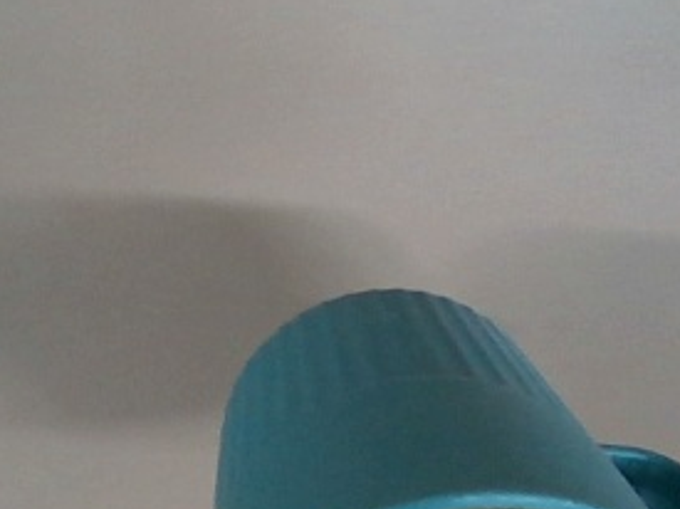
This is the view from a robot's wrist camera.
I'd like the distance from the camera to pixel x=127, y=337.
About 31.0 cm from the camera.

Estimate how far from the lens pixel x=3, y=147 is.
28.5 cm.

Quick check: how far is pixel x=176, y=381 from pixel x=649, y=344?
15.7 cm or so.

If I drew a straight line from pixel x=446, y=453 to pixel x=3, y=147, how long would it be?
Straight line: 19.6 cm.

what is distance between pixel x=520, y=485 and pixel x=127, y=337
Somewhere around 20.2 cm.

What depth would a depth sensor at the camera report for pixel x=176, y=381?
31.7 cm or so.

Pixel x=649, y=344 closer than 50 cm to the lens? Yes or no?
Yes.

